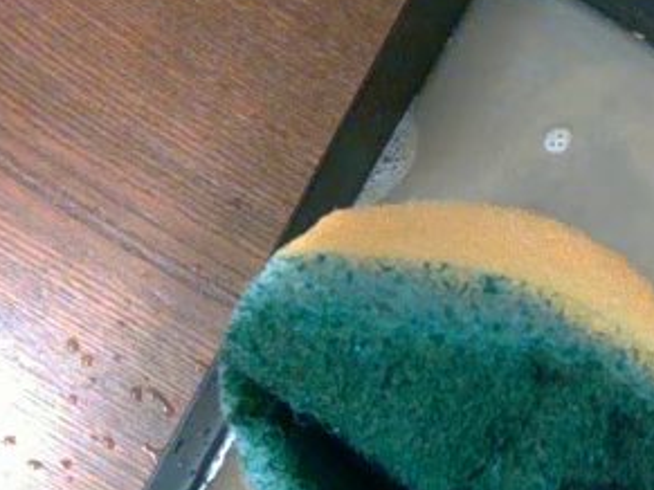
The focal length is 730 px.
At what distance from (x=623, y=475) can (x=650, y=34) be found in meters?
0.187

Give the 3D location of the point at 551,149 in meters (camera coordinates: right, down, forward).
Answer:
(0.070, -0.030, 0.223)

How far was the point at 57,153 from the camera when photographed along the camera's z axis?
10.45 inches

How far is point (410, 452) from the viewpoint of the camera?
0.219 ft

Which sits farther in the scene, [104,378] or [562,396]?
[104,378]

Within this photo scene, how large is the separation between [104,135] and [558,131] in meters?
0.147

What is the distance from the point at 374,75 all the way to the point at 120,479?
0.532ft

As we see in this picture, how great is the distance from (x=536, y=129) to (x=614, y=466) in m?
0.179

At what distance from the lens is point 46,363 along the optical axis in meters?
0.267

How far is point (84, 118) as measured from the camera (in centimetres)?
26.3

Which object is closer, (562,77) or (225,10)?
(562,77)

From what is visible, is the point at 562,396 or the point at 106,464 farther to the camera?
the point at 106,464

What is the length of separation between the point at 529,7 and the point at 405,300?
7.36 inches

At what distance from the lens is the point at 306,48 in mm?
246

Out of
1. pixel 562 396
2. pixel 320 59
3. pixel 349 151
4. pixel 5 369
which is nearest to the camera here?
pixel 562 396

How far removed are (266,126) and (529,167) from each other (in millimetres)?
86

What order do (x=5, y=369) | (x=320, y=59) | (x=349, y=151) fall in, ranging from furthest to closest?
(x=5, y=369) → (x=320, y=59) → (x=349, y=151)

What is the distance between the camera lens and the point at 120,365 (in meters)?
0.261

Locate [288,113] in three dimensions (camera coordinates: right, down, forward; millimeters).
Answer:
(-11, -42, 247)

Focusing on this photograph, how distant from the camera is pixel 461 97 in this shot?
0.752 feet

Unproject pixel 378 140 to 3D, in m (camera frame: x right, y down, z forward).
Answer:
(0.016, -0.031, 0.226)

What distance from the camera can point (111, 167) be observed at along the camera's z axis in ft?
0.857

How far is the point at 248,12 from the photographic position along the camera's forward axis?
0.821 feet
